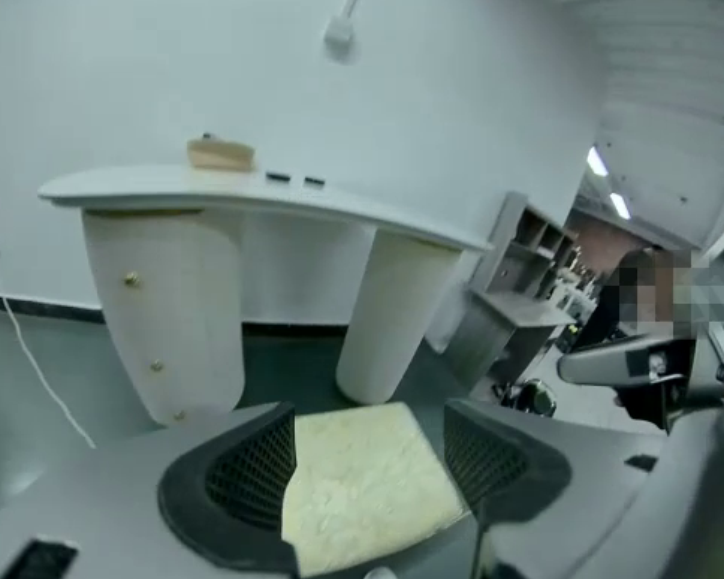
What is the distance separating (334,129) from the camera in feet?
2.452

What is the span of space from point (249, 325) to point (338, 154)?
0.871 metres

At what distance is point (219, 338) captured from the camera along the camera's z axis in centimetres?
55.6

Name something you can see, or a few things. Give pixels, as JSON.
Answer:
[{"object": "stool", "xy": [365, 486]}]

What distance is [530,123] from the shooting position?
0.914 metres

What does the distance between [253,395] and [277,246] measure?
0.615 metres

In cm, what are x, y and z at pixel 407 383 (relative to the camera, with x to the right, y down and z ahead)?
(22.3, 46.8, 105.4)

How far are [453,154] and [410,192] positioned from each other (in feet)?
0.936

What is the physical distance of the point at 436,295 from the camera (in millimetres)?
669

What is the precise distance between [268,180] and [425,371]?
1.125 m

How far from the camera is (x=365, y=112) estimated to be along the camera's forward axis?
74.1cm

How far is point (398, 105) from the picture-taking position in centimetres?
75.2

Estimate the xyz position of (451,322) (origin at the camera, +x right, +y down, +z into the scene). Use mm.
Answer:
(629, 234, 1521)

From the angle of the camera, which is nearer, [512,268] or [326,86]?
[326,86]

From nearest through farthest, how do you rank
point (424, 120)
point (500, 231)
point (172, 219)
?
point (172, 219), point (424, 120), point (500, 231)

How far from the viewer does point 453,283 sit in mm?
1339

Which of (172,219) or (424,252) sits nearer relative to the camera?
(172,219)

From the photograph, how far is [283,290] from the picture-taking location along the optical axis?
3.313 feet
